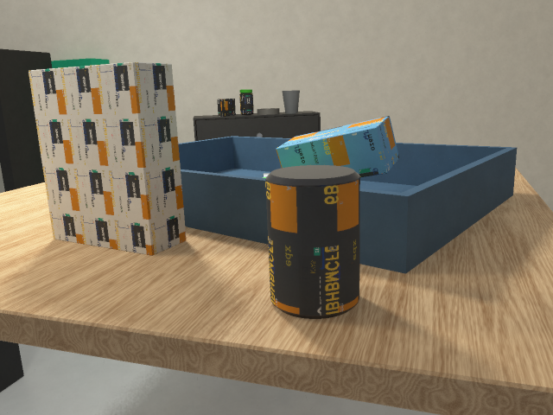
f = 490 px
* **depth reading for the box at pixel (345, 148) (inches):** 25.8
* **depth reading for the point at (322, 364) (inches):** 12.8
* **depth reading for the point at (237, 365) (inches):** 13.7
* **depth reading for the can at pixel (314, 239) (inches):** 14.1
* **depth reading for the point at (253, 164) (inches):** 42.3
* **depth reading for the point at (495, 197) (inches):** 26.8
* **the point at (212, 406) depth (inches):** 59.2
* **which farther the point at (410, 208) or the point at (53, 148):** point at (53, 148)
